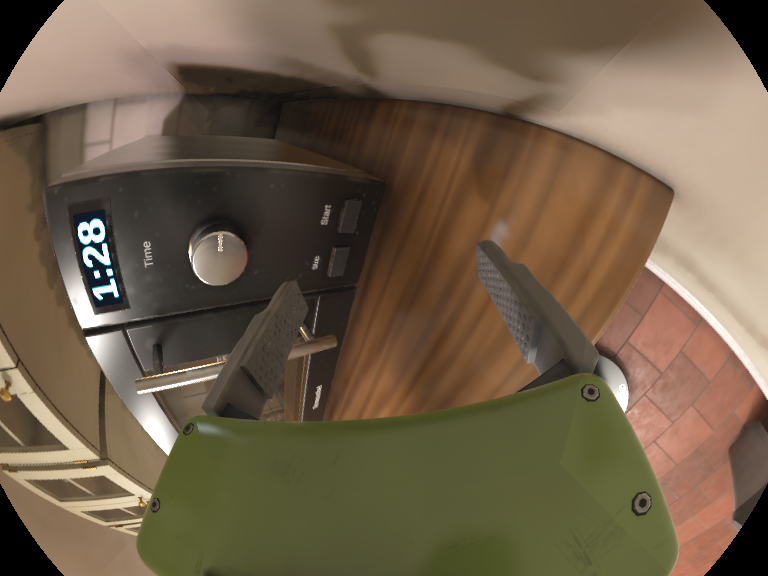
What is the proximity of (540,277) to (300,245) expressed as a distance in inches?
7.06

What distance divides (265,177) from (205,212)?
1.83 inches

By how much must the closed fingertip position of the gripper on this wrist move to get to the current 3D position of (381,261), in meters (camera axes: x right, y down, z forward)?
(-0.004, -0.021, 0.118)

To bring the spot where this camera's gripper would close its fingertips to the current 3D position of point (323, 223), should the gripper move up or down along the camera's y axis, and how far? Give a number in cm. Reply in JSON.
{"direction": "up", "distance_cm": 4.6}

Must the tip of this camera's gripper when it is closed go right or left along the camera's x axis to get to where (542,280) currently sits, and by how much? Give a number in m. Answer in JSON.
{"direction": "right", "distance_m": 0.102}

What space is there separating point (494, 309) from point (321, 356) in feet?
0.695

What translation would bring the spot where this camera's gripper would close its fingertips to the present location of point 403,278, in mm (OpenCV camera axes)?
(17, -3, 97)

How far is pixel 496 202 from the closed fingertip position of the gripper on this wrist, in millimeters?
96

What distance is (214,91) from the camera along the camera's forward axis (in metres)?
0.294

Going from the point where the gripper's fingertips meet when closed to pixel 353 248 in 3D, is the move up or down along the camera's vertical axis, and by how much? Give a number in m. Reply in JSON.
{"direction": "up", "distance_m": 0.031}

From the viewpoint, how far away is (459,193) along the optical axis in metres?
0.185

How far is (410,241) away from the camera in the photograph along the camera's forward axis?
0.230m

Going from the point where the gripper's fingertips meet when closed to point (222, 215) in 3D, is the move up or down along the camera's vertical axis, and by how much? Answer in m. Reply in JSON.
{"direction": "up", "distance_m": 0.043}

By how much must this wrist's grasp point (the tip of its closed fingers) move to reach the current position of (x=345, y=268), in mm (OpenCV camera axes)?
(-38, -13, 101)

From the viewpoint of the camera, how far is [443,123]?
0.597ft

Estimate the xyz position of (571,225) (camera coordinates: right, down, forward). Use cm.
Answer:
(11.5, -3.8, 12.7)

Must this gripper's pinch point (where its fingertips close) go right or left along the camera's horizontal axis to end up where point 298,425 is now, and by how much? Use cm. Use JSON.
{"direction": "left", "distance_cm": 2.0}

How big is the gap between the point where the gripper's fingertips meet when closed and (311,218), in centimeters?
8.9

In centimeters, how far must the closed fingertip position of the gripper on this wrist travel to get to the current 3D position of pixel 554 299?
9.1

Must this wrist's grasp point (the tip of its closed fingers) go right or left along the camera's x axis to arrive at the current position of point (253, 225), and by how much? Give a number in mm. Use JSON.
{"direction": "left", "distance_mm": 94}
